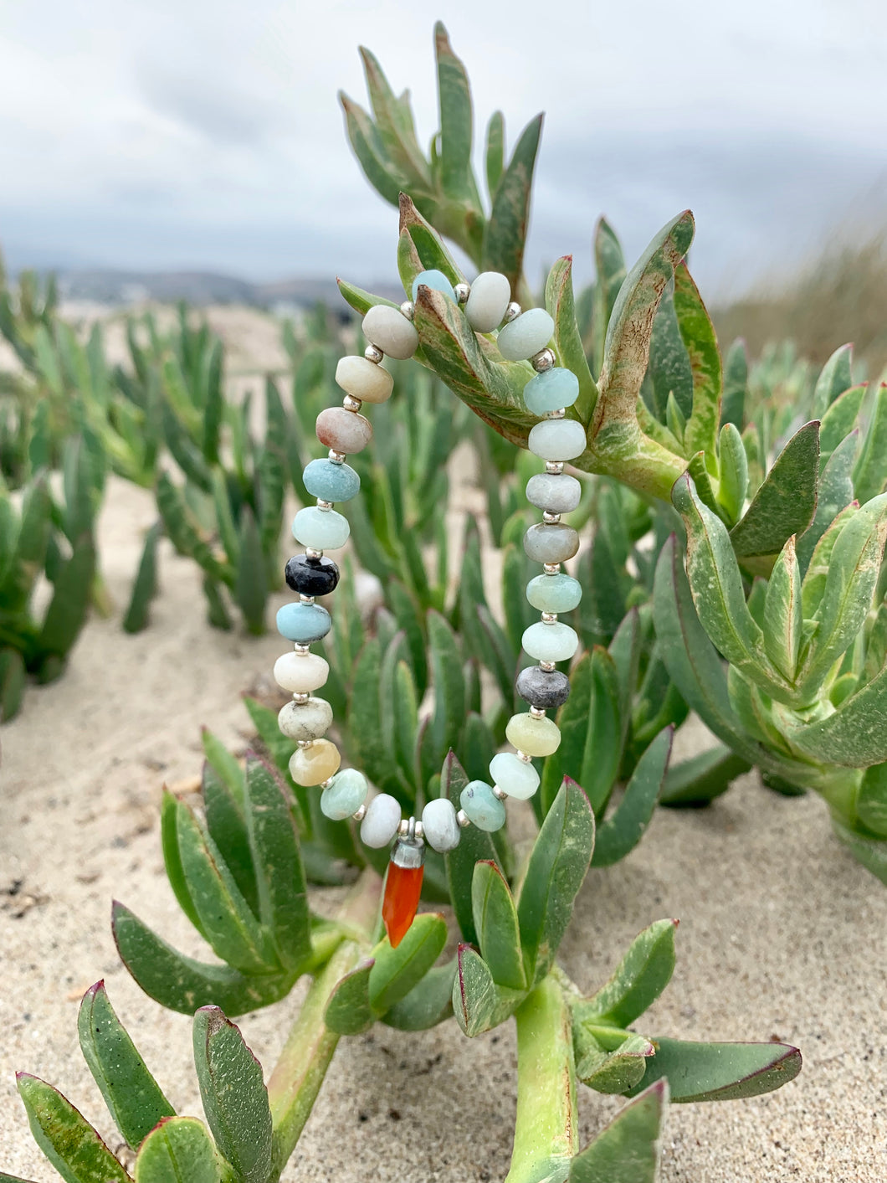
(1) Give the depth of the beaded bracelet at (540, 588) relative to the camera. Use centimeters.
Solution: 16.6 cm
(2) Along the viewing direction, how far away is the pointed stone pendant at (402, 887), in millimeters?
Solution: 163 mm
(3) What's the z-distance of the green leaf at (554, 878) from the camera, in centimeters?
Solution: 15.9 cm
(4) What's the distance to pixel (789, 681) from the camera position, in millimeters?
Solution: 160 mm
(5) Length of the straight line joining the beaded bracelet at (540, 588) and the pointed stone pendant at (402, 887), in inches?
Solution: 1.8 in
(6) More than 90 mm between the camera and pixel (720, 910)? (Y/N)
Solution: Y
